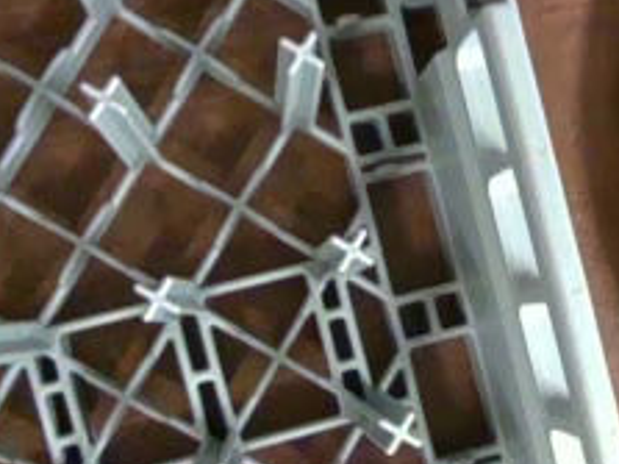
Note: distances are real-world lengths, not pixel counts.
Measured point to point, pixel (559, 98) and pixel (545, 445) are 14 centimeters apart.
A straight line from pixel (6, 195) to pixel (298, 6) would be 12 centimeters long.
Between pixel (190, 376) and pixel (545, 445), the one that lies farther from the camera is pixel (190, 376).
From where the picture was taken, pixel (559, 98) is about 35 centimeters away.
